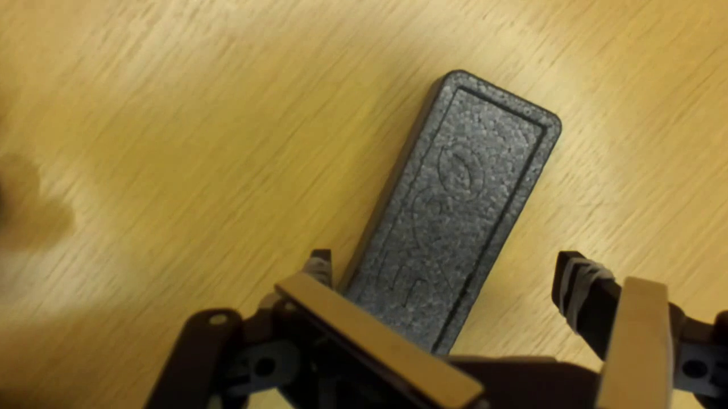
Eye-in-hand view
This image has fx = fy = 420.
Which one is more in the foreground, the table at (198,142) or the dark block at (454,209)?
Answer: dark block
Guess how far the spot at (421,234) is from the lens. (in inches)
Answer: 6
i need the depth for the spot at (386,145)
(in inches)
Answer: 7
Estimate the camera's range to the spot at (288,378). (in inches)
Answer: 5
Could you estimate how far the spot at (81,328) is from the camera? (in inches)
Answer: 8
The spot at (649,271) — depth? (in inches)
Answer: 8
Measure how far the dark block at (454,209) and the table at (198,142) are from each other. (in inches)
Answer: 4
